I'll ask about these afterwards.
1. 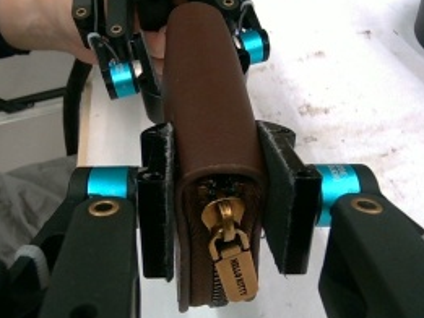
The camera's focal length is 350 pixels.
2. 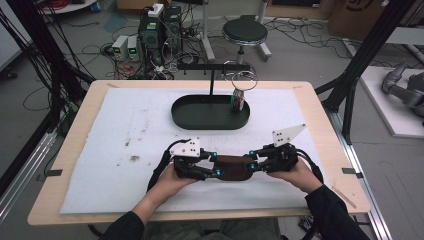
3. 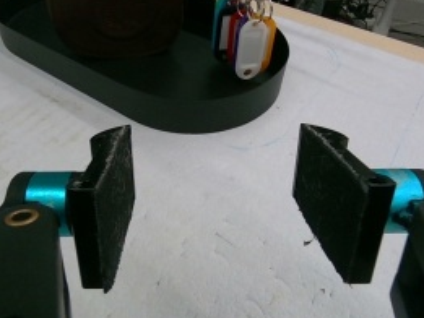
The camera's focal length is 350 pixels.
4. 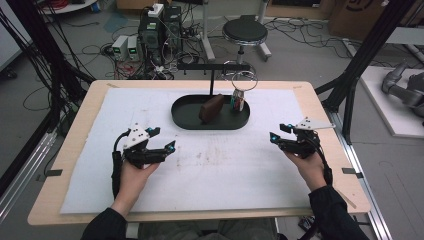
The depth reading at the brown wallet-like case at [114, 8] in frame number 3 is 284 millimeters.
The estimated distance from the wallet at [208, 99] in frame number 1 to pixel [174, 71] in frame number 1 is 27 millimeters.
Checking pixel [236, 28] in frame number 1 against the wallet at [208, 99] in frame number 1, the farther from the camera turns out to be pixel [236, 28] in frame number 1.
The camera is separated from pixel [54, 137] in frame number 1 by 1441 millimeters.
